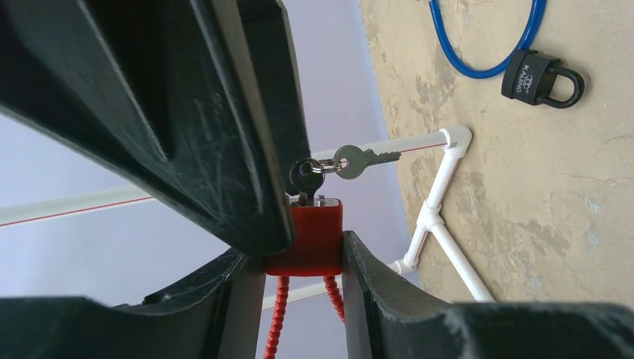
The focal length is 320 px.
Compute the real length of the black padlock. Answer in a sentence.
Answer:
My estimate is 3.4 inches.
Which of the black padlock and the silver key seen at [357, 158] is the camera farther from? Answer in a sentence.
Answer:
The black padlock lies farther out.
